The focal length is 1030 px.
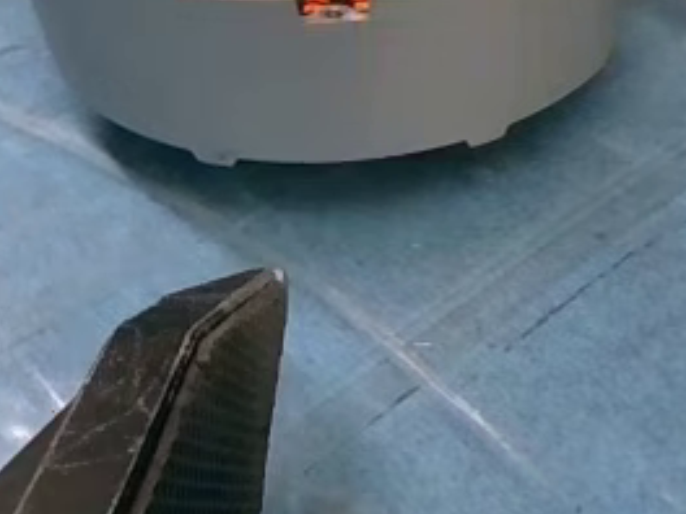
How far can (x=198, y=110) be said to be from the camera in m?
0.131

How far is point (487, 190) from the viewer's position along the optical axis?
0.461ft

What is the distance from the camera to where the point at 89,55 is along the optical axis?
0.135m

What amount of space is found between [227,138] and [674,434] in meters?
0.065

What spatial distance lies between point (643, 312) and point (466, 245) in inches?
0.97

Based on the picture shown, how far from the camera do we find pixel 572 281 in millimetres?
126

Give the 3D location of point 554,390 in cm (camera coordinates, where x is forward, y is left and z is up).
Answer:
(11.4, -2.4, -1.5)

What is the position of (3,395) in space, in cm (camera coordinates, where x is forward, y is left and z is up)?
(12.4, 3.9, -1.6)

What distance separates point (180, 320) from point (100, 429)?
1.5cm

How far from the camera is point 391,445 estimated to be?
0.367ft

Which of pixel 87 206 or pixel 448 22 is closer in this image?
pixel 448 22

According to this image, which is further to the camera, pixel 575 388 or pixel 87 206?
pixel 87 206

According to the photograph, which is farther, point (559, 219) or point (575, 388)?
point (559, 219)

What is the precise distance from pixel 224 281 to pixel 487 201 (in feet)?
0.175

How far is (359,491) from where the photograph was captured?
0.355 ft

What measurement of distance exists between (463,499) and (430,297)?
2.9cm

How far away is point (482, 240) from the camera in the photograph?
0.134 meters

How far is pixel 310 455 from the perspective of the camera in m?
0.112

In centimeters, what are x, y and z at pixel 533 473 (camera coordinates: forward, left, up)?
(10.7, -2.0, -2.3)

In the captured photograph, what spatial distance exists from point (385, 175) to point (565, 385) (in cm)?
4.5

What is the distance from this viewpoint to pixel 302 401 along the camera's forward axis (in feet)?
0.387
